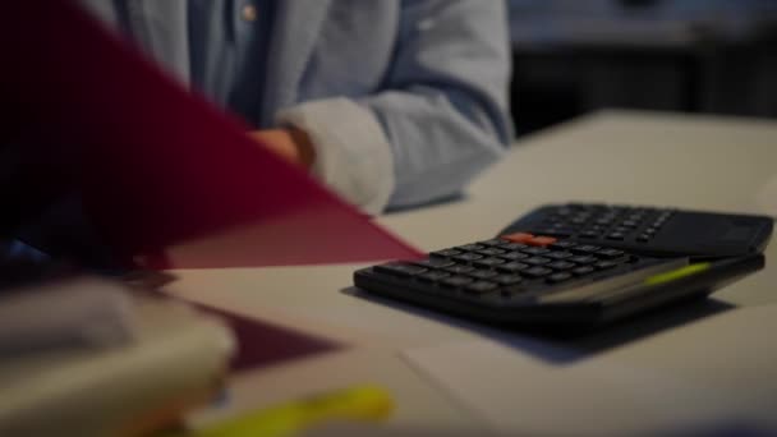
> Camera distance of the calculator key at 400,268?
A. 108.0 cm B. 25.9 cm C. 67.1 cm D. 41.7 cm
C
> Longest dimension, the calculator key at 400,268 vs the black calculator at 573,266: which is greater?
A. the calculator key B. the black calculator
B
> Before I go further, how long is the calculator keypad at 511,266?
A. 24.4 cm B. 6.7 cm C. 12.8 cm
C
